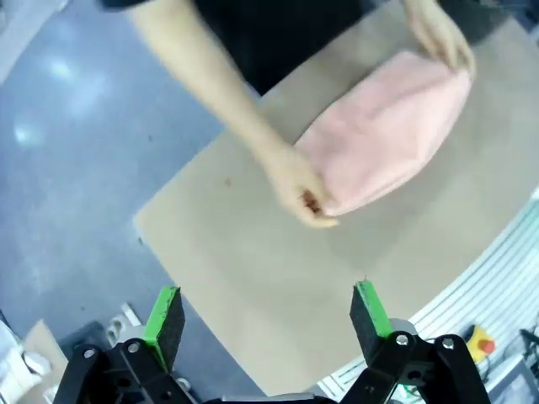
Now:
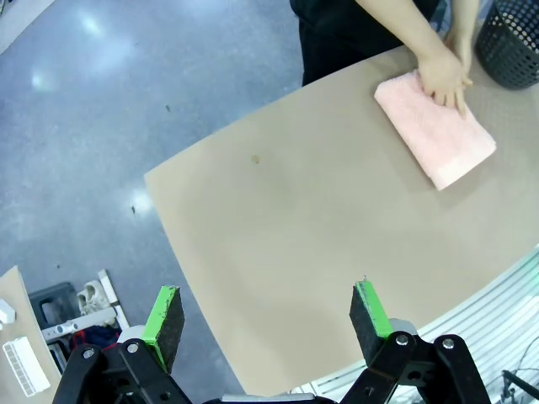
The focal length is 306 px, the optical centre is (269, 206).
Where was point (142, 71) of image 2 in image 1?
[118, 106]
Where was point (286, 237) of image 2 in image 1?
[272, 249]
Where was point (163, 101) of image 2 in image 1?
[144, 133]
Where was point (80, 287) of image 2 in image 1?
[107, 323]
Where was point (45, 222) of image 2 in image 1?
[60, 270]
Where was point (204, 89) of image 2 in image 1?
[180, 110]
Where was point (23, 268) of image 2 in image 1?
[49, 318]
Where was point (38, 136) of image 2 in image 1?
[35, 190]
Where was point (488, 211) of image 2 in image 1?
[468, 180]
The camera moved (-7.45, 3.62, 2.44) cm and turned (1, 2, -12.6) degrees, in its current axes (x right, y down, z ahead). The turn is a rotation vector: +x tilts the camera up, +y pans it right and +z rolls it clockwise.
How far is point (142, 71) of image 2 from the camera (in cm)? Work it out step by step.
Match in image 1: (118, 106)
Lens distortion: too large to triangulate
Estimated depth ≈ 173.9 cm
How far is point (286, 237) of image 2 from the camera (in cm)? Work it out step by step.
Match in image 1: (272, 249)
Lens distortion: small
With the camera's turn undone = (272, 249) rotated by (-1, -2, 12.6) degrees = (251, 253)
Shift in x = 251 - 286 = -35 px
Pixels from centre = 251 - 269 = -18 px
Depth = (focal length * move right - pixels from centre * move ahead) / shift = (306 * (-7.45) - (-18) * 2.44) / (-35) = (-2279.7 - (-43.92)) / (-35) = -2235.78 / (-35) = 63.9 cm
